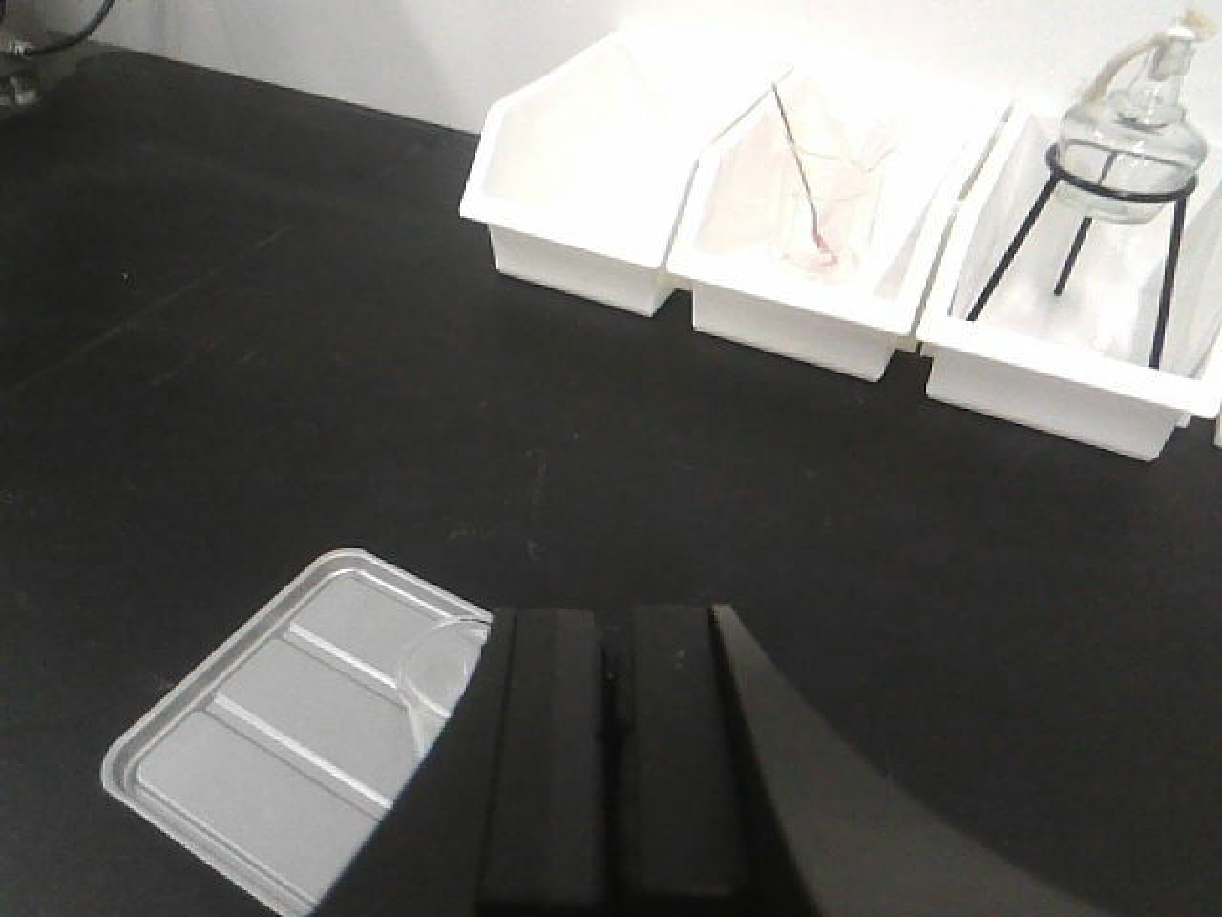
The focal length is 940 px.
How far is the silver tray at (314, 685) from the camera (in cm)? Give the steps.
True size ≈ 14.7 cm
Edges: (196, 852), (398, 569)
Apparent size = √((398 − 196)² + (852 − 569)²) = 348 px
Distance from the camera = focal length × true size ÷ apparent size = 940 × 14.7 ÷ 348 = 39.7 cm
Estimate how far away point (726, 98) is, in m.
0.748
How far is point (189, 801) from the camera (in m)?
0.370
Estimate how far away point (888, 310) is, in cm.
54.6
